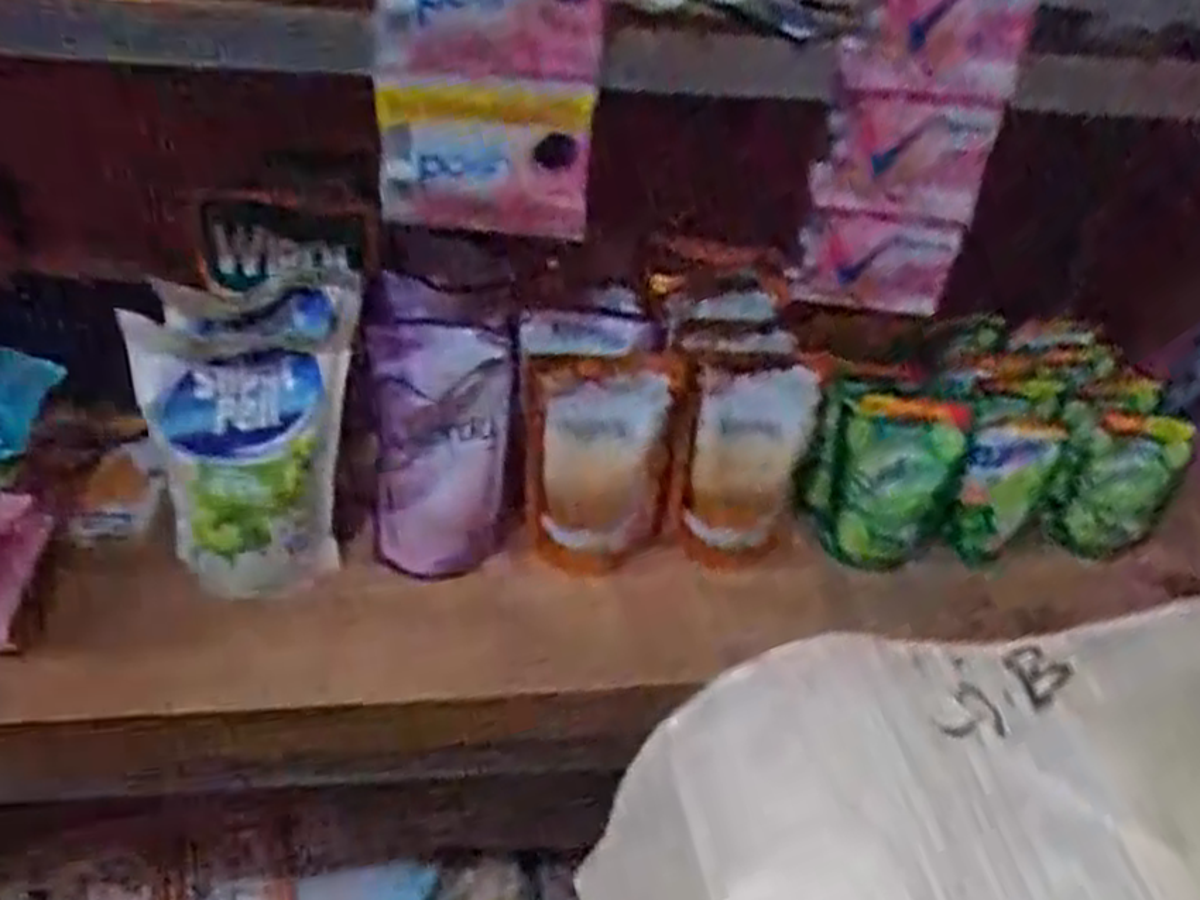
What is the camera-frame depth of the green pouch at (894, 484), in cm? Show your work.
Edge pixels: (911, 384), (852, 566)
True size parallel to the image plane ≈ 16.0 cm
Size in the image = √((911 - 852)² + (566 - 384)²) = 191 px
Focal length ≈ 1070 px
Depth = focal length × true size / size in the image = 1070 × 16.0 / 191 = 89.6 cm
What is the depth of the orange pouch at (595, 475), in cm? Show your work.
Edge pixels: (602, 356), (602, 573)
True size parallel to the image plane ≈ 16.8 cm
Size in the image = 573 - 356 = 217 px
Depth = focal length × true size / size in the image = 1070 × 16.8 / 217 = 82.8 cm
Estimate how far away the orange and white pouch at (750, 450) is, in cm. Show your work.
Edge pixels: (763, 368), (729, 563)
True size parallel to the image plane ≈ 15.9 cm
Size in the image = √((763 - 729)² + (563 - 368)²) = 198 px
Depth = focal length × true size / size in the image = 1070 × 15.9 / 198 = 85.9 cm
